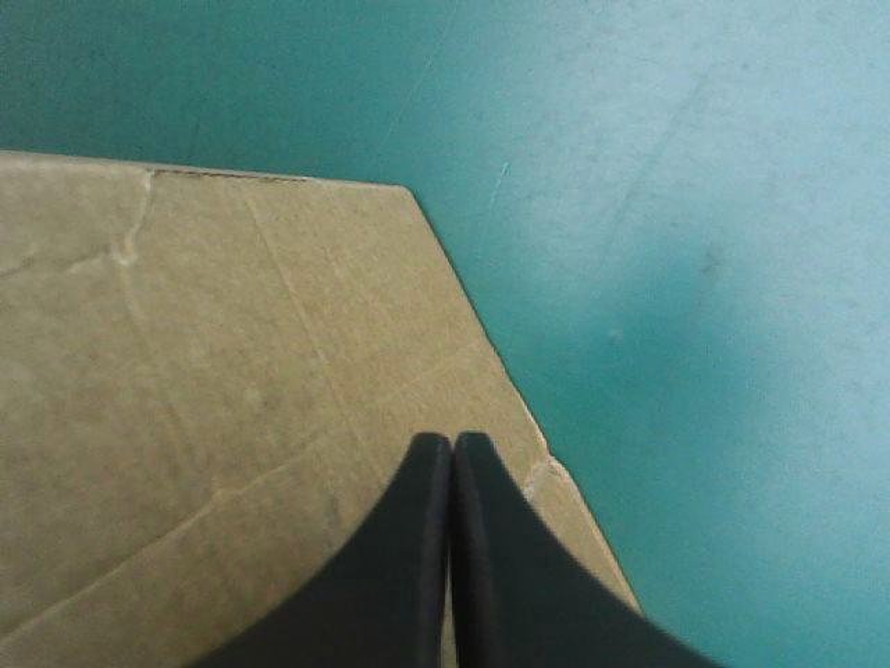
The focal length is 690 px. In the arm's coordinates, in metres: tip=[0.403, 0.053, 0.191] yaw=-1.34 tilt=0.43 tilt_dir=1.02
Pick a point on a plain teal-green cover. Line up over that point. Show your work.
Plain teal-green cover: pixel (650, 181)
Going straight down, the gripper lands at: (553, 378)
Error right in the image: about 0.029 m
Error up in the image: about 0.065 m
Image right, in the arm's axes = (cos(yaw), sin(yaw)) = (cos(-1.34), sin(-1.34)) = (0.229, -0.973)
Image up, in the arm's axes = (-sin(yaw), cos(yaw)) = (0.973, 0.229)
Move = error right * image right + error up * image up = 0.029 * (0.229, -0.973) + 0.065 * (0.973, 0.229) = (0.070, -0.013) m
New position = tip + move = (0.403, 0.053) + (0.070, -0.013) = (0.473, 0.040) m
Length of the move = sqrt(0.070^2 + (-0.013)^2) = 0.071 m
Lined up to begin with (within 0.02 m)? 0.071 >= 0.02, so no
